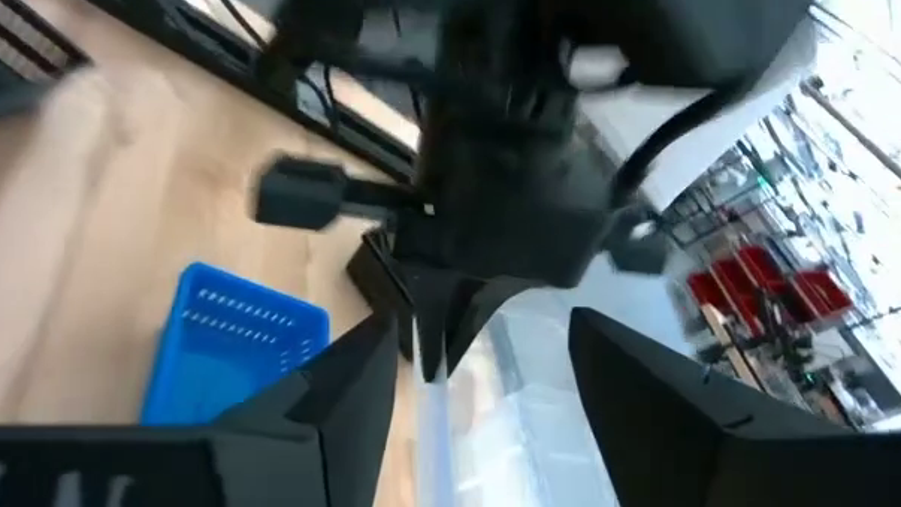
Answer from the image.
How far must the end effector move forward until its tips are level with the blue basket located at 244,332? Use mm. The forward offset of the blue basket located at 244,332 from the gripper's fingertips along the gripper's axis is 222 mm.
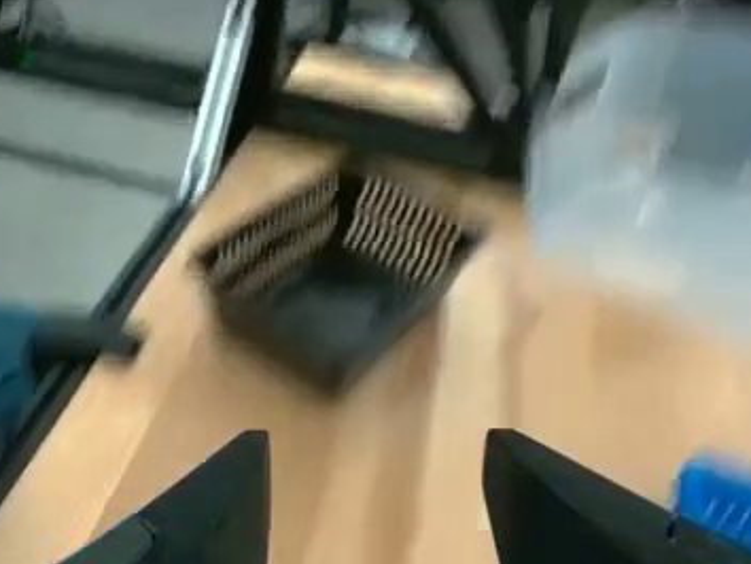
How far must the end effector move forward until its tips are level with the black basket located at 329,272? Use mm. The forward offset of the black basket located at 329,272 from the gripper's fingertips along the gripper's axis is 343 mm.
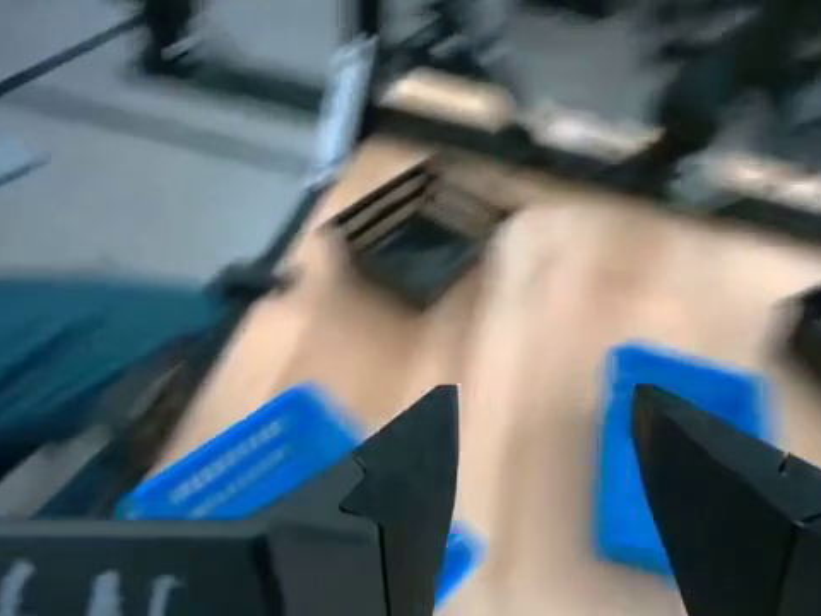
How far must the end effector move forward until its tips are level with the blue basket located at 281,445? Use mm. The forward offset of the blue basket located at 281,445 from the gripper's fingertips along the gripper's axis is 203 mm.
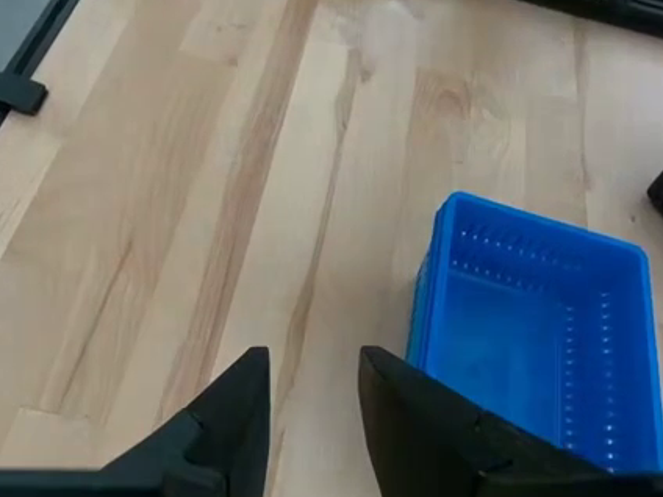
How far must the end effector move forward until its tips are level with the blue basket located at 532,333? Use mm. The forward offset of the blue basket located at 532,333 from the gripper's fingertips along the gripper's axis is 187 mm.
